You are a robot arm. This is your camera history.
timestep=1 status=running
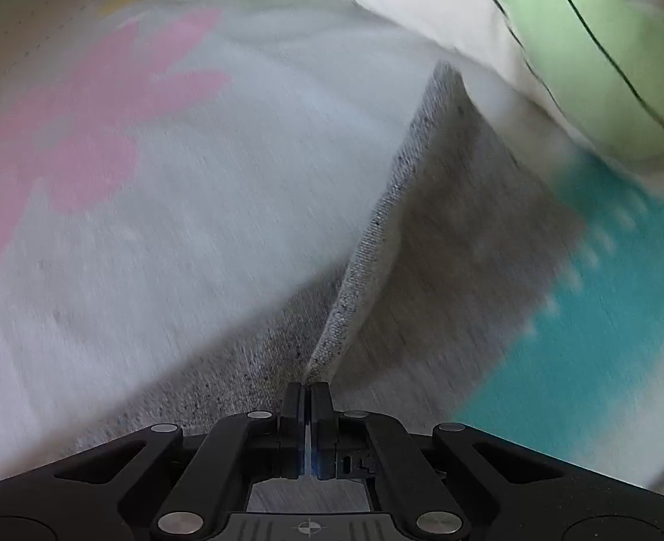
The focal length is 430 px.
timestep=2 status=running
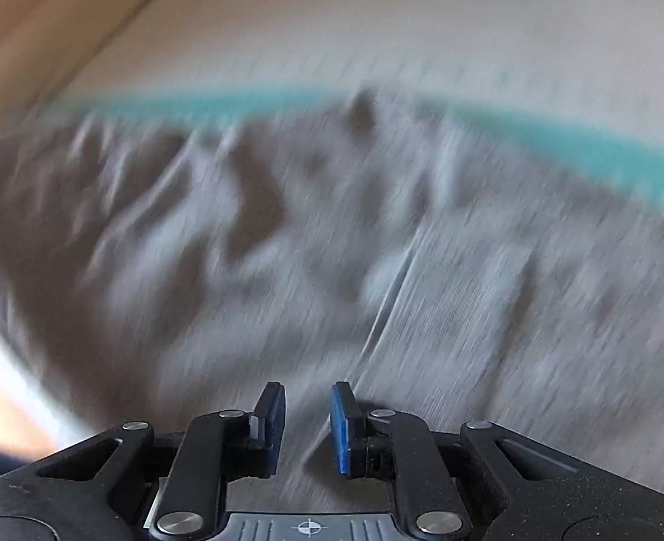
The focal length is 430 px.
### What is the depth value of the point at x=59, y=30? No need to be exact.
19 inches

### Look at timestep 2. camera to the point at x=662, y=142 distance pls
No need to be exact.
8 inches

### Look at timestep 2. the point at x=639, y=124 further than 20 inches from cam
no

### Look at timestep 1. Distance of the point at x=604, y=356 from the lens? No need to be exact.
7 inches

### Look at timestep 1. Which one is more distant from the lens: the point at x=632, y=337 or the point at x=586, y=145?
the point at x=586, y=145

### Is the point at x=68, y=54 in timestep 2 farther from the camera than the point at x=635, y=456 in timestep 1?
yes

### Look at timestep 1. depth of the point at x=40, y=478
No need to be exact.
2 inches

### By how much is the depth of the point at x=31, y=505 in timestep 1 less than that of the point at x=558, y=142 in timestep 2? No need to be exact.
7 inches

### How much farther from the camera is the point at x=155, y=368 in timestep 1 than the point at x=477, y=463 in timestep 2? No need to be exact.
5 inches

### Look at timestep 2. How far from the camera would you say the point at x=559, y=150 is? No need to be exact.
9 inches

